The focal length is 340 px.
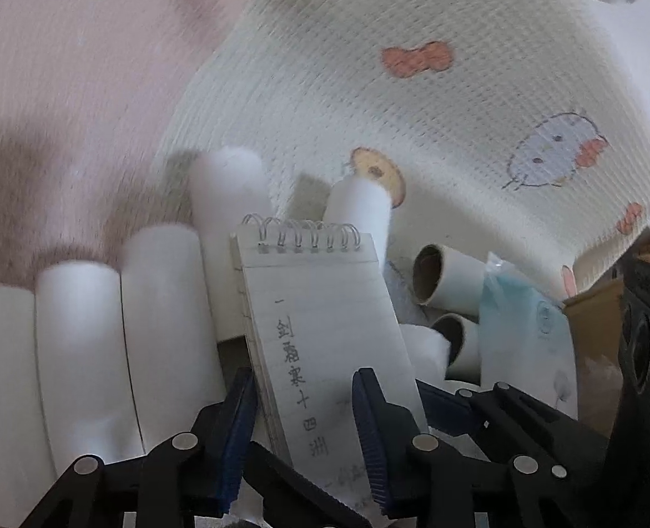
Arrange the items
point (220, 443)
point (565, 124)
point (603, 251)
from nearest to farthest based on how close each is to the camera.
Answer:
point (220, 443)
point (565, 124)
point (603, 251)

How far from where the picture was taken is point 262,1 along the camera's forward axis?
0.663 ft

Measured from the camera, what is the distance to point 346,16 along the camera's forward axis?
218 millimetres

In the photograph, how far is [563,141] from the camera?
30.4 cm

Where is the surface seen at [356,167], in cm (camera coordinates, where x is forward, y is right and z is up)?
(26.9, 2.5, 7.8)

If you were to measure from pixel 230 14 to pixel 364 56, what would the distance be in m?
0.116

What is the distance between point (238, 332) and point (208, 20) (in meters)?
0.223

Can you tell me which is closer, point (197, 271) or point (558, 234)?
point (197, 271)

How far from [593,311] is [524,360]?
9.5 centimetres

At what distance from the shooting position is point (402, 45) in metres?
0.240

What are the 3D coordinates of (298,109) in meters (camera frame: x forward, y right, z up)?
(0.262, -0.021, 0.128)

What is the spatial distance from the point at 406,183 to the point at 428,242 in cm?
5.7

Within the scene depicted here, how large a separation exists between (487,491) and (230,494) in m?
0.065

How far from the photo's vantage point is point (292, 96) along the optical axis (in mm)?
263

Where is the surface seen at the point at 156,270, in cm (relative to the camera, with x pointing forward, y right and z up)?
(12.9, -6.9, -0.2)

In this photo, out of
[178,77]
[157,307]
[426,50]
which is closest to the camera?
[157,307]

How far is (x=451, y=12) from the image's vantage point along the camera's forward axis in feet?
0.671

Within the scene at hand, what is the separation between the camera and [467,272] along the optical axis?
0.227m

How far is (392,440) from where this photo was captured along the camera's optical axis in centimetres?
8.4

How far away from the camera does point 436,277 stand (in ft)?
0.791

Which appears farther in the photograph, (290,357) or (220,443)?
(290,357)

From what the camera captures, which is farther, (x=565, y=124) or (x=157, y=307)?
(x=565, y=124)

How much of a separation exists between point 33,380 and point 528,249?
463 mm
